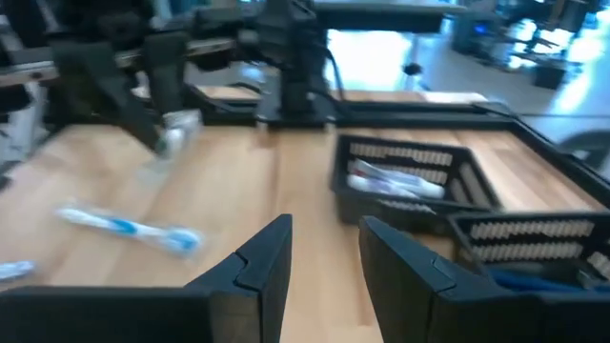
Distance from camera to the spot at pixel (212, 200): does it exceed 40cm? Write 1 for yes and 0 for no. 0
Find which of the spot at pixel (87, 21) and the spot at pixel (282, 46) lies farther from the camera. The spot at pixel (282, 46).
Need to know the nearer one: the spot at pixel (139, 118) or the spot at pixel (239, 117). The spot at pixel (139, 118).
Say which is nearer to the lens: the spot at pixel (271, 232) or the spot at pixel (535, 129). The spot at pixel (271, 232).
